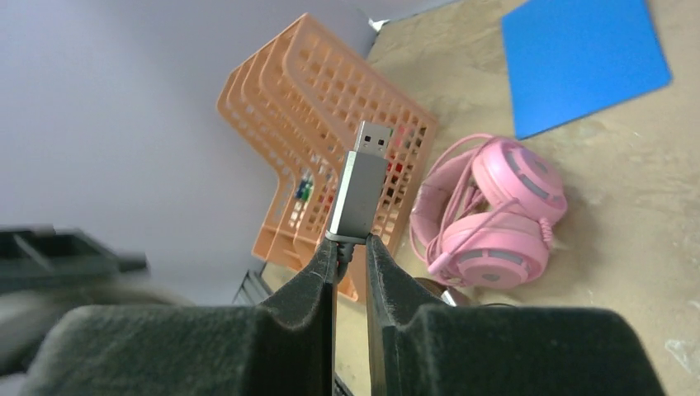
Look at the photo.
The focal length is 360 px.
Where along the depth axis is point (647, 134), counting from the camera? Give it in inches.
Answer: Estimated at 13.8 inches.
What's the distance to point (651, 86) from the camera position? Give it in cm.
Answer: It's 36.3 centimetres away.
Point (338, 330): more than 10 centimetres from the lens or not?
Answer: Nope.
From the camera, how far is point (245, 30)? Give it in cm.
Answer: About 81.3 centimetres from the camera.
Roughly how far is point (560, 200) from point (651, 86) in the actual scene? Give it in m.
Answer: Straight line: 0.153 metres.
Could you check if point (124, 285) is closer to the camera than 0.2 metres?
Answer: Yep.
